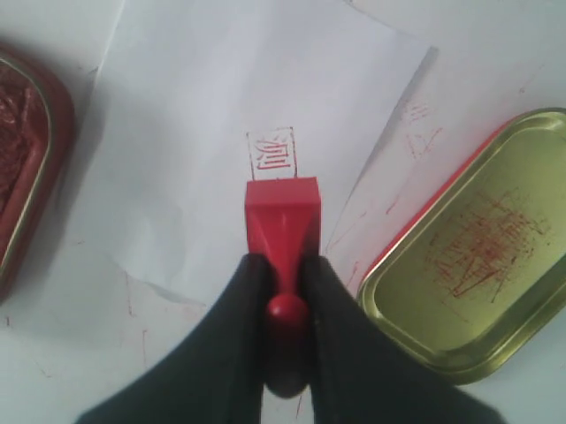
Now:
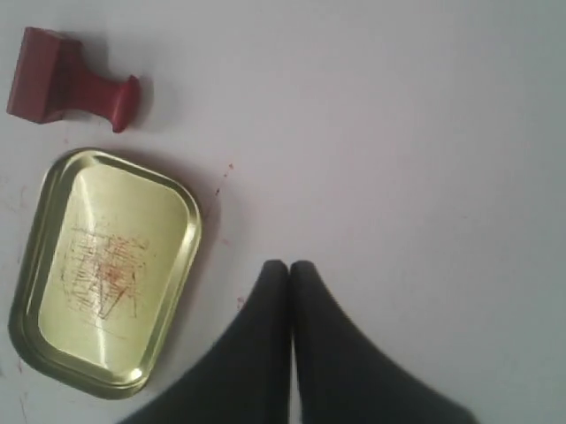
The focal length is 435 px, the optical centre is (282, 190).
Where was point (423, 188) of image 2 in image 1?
out of view
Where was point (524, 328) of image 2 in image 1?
out of view
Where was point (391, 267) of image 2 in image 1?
out of view
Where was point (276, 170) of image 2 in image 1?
out of view
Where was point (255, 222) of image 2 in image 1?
out of view
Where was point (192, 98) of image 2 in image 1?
out of view
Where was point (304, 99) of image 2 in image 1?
out of view
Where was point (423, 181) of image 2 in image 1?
out of view
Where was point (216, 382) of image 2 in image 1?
on the gripper
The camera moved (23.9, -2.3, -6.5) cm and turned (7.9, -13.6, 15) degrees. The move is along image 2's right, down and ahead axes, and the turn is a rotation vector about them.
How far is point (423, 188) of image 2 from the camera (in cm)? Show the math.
Same point in image 1: out of view, so can't triangulate
Estimated depth ≈ 20.9 cm
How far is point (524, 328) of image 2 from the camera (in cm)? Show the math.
Same point in image 1: out of view, so can't triangulate
Estimated depth ≈ 21.6 cm
